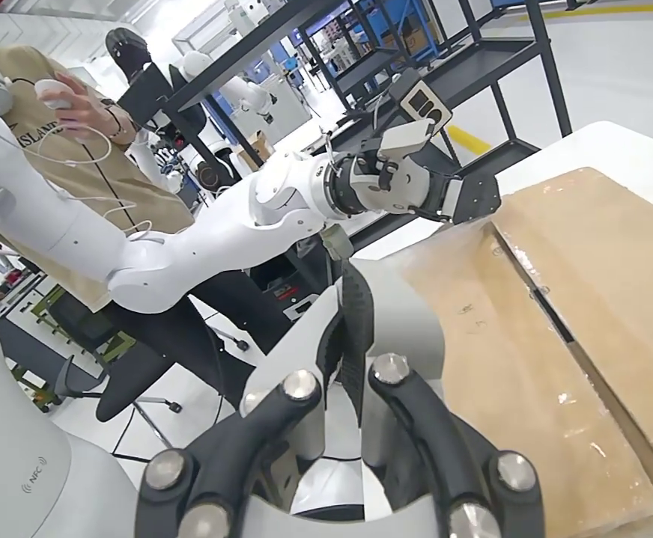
What's the camera's distance to the spot at pixel column 493, row 356 in m?
Answer: about 0.269 meters
What's the camera's distance to the spot at pixel column 26, row 400 in m?
Answer: about 0.411 meters
What's the camera's distance to the spot at pixel column 616, row 219 in m?
Answer: about 0.289 meters
What's the camera's distance to the spot at pixel column 576, row 173 in m?
Answer: about 0.356 meters
What's the camera's distance to the spot at pixel column 222, row 197 in m?
Answer: about 0.527 meters
What's the camera's distance to the spot at pixel column 250, row 48 in m?
Answer: about 0.728 meters
What's the depth of the spot at pixel column 198, row 518 in this frame in m?
Answer: about 0.062 meters
Please compute the straight-line distance between the spot at pixel column 198, row 518 and the spot at pixel column 26, row 400. (Unit: m)
Answer: about 0.474 meters
